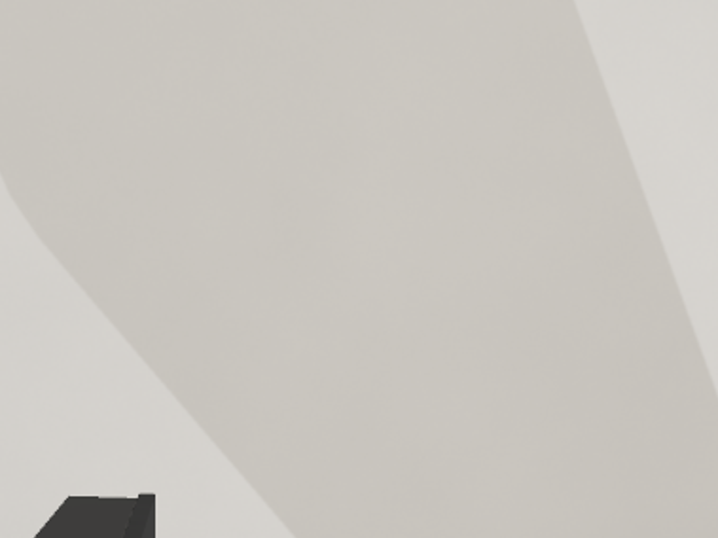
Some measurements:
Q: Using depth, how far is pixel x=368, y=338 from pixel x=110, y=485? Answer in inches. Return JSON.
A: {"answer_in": 2.2}
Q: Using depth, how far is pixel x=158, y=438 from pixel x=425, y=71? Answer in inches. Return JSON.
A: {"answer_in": 3.2}
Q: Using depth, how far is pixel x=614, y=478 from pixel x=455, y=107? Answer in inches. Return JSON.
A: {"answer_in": 3.0}
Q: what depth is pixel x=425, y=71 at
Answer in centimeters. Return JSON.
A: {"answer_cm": 19.8}
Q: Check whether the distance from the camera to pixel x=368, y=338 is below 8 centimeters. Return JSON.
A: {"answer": false}
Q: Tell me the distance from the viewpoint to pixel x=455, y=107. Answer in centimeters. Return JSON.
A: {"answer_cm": 20.0}
